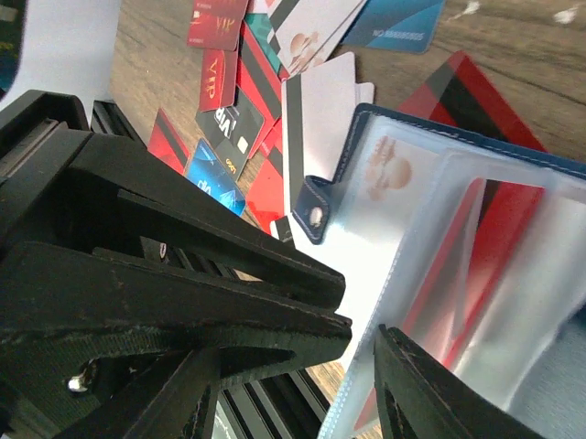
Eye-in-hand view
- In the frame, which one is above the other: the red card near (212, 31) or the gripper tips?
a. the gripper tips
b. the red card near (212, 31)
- b. the red card near (212, 31)
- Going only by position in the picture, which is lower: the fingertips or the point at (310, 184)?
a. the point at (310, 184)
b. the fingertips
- b. the fingertips
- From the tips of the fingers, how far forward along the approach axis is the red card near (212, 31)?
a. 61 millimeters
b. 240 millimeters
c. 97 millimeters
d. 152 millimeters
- b. 240 millimeters
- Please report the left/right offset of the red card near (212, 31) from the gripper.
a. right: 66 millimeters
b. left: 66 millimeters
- b. left: 66 millimeters
